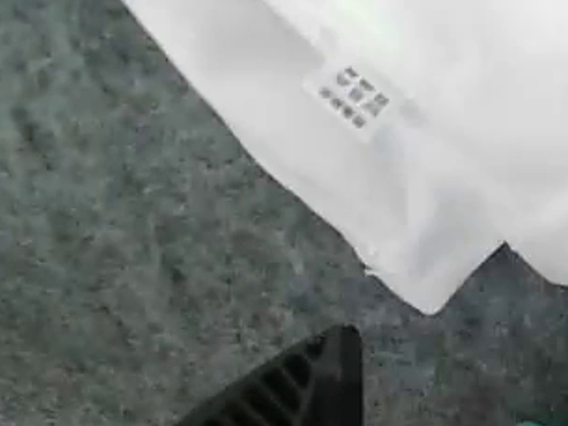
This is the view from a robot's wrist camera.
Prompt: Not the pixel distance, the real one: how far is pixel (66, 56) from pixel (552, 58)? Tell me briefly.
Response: Straight line: 0.100 m.

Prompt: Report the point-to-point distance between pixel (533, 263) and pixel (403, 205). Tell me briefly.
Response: roughly 0.028 m

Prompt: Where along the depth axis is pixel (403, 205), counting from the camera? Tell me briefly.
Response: 0.162 m, roughly.

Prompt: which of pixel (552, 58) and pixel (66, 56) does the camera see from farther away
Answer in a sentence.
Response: That's pixel (66, 56).

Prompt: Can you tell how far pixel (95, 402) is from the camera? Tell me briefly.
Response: About 0.233 m.

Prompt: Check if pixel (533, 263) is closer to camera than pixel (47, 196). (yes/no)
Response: yes

